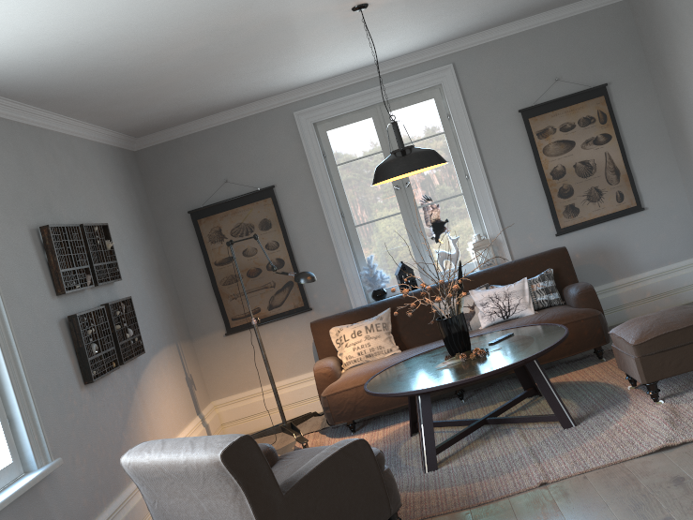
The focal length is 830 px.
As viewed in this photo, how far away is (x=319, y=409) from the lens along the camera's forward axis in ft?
23.9

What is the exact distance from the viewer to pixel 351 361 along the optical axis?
21.0 ft

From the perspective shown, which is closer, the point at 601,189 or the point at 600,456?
the point at 600,456

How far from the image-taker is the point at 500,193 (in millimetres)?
7139

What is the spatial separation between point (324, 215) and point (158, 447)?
382 centimetres

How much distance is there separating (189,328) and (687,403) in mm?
4326

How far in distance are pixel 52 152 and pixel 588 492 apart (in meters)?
3.87

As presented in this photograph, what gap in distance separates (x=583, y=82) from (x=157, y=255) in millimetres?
3929

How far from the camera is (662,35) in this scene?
648 cm

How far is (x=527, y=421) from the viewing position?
16.1ft

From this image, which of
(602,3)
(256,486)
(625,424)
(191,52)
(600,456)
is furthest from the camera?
(602,3)

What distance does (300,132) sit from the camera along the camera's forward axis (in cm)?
717

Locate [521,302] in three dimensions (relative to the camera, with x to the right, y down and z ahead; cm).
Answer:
(132, 32, 624)

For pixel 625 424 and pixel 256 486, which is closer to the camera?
pixel 256 486

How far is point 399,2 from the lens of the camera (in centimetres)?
523

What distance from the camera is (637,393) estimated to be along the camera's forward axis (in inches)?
193

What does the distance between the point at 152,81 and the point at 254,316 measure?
8.33 feet

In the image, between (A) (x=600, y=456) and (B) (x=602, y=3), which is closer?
(A) (x=600, y=456)

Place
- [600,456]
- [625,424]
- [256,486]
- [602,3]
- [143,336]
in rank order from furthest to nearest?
[602,3]
[143,336]
[625,424]
[600,456]
[256,486]

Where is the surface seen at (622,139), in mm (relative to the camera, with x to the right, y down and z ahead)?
(2372, -1040, 7056)

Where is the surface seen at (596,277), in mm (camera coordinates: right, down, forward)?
(2163, 154, 7130)

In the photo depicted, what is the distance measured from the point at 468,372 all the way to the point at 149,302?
2902mm

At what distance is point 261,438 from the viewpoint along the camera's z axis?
697 cm
